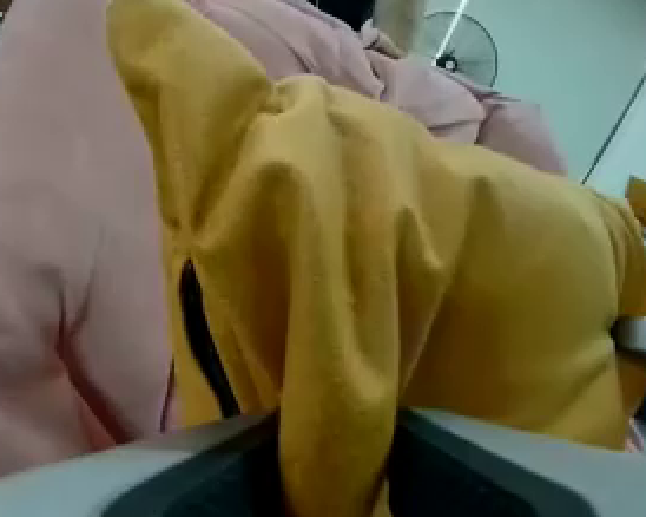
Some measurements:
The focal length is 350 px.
1. In terms of distance to the camera, which is greater: the spot at column 53, row 362 or the spot at column 109, row 199?
the spot at column 109, row 199
2. Which is nearer to the camera, would you say: the spot at column 48, row 154 or the spot at column 116, row 315?
the spot at column 48, row 154
3. Is the spot at column 60, row 182 at less than 0.07 m from the camera? Write 1 for yes and 0 for no.
0
4. How far is the spot at column 88, row 397 from me, looking through this camera?
0.175 m
5. Checking: how far is the spot at column 581, row 24 from my camera right now?
2.287 m
